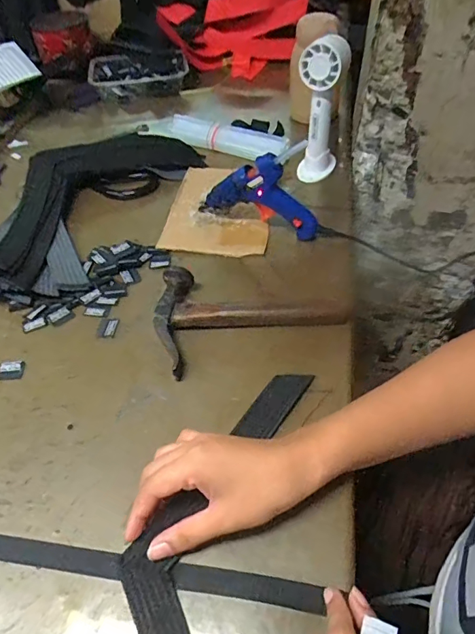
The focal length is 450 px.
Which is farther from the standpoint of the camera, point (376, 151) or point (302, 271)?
point (376, 151)

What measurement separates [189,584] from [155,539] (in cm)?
3.9

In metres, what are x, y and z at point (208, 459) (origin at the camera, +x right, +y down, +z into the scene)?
(-0.020, 0.096, 0.304)

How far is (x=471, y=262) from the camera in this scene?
630mm

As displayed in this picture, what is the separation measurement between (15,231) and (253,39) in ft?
1.925

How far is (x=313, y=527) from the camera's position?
0.329m

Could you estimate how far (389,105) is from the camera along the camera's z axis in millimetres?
507

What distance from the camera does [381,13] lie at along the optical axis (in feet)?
1.502

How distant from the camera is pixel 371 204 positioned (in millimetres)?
652

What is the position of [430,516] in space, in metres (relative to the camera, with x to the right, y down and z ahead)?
(0.200, 0.206, 0.463)

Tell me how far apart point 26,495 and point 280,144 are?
0.517 m

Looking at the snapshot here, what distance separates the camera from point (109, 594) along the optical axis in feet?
1.016

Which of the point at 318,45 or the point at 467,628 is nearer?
the point at 467,628

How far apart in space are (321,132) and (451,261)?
0.836 feet

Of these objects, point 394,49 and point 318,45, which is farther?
point 318,45

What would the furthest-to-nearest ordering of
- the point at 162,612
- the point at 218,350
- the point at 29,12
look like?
1. the point at 29,12
2. the point at 218,350
3. the point at 162,612

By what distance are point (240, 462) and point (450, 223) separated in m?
0.459

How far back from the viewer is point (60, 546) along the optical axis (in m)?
0.333

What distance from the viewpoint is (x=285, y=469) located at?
0.304 m

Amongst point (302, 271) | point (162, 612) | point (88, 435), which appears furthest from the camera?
point (302, 271)

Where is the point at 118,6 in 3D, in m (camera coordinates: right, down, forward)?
(-0.250, -0.652, 0.947)

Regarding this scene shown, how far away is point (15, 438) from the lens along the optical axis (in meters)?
0.391

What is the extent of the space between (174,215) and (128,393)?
25.0 centimetres
